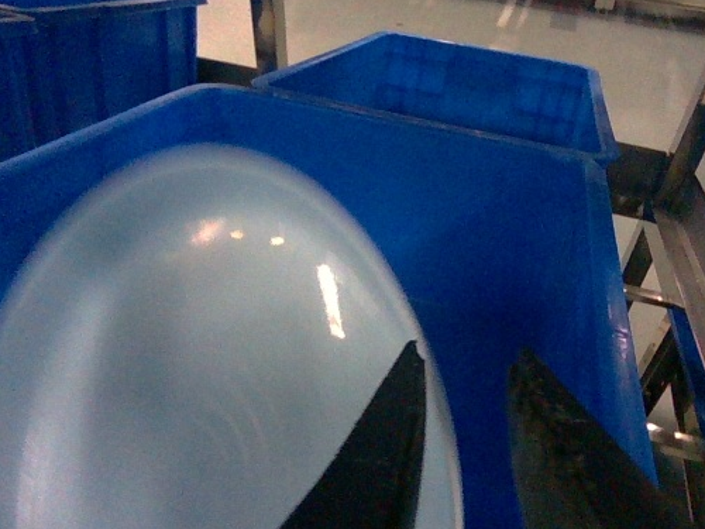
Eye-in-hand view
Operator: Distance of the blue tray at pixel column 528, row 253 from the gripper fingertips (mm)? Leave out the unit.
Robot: 366
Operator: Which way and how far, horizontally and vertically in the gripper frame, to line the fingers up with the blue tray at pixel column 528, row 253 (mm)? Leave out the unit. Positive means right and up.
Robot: (79, -175)
